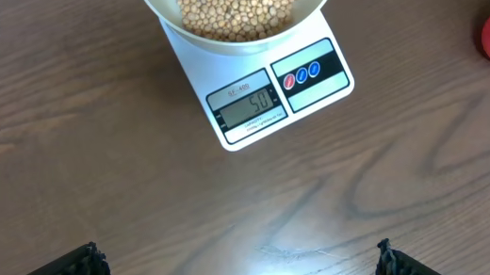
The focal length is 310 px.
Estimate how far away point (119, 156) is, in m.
0.321
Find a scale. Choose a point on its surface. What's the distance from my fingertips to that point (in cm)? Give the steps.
Where the fingertips would meet: pixel (241, 267), depth ≈ 9.5 cm
Scale: pixel (264, 88), depth ≈ 31.0 cm
Forward = object depth - fingertip depth = 31.0 - 9.5 = 21.5 cm
Right of the fingertips ≈ 2.1 cm
Down from the fingertips ≈ -10.5 cm
Total distance = sqrt(forward^2 + right^2 + down^2) = sqrt(21.5^2 + 2.1^2 + (-10.5)^2) = 24.0 cm
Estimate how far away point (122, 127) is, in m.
0.323
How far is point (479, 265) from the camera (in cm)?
31.9
